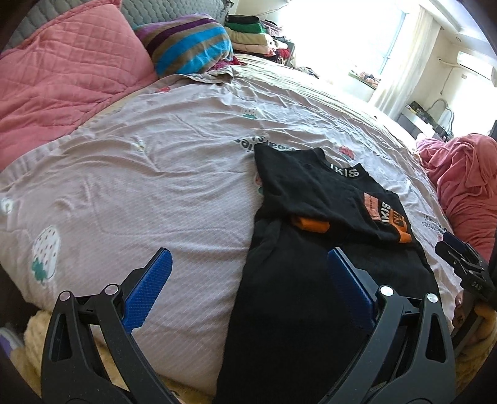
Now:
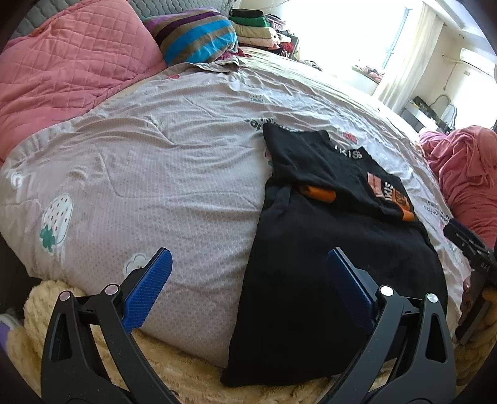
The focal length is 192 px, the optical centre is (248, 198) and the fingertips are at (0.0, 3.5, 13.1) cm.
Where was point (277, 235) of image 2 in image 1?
[264, 279]
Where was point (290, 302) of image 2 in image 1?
[276, 343]
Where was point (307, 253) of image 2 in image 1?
[296, 294]
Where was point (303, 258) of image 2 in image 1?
[291, 300]
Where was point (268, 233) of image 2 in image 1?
[255, 277]
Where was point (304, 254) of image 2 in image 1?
[292, 296]
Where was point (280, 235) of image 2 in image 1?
[267, 278]
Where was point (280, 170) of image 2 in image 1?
[271, 201]
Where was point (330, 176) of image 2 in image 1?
[323, 204]
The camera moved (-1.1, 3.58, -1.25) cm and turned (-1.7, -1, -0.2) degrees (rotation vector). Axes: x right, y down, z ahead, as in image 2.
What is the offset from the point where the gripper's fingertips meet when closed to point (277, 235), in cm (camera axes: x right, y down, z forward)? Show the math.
In image 1: (264, 279)
Lens distortion: too large to triangulate
Depth ≈ 18.5 cm
Right of the camera = (x − centre x) × depth ÷ focal length = (277 − 248) × 18.5 ÷ 192 = 2.8 cm
Down from the camera = (y − centre y) × depth ÷ focal length = (235 − 198) × 18.5 ÷ 192 = 3.6 cm
From the fingertips = (right, down, depth) − fingertips = (2.8, 3.6, 18.5) − (0.0, 3.5, 13.1) = (2.8, 0.1, 5.4) cm
If I closed now, would that point be between the fingertips? no
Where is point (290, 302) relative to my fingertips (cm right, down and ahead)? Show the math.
In image 1: (276, 343)
Lens distortion: too large to triangulate
Depth ≈ 15.2 cm
Right of the camera ≈ 3.8 cm
Down from the camera ≈ 9.4 cm
From the fingertips = (right, down, depth) − fingertips = (3.8, 9.4, 15.2) − (0.0, 3.5, 13.1) = (3.8, 5.9, 2.1) cm
If I closed now, would that point be between the fingertips? no
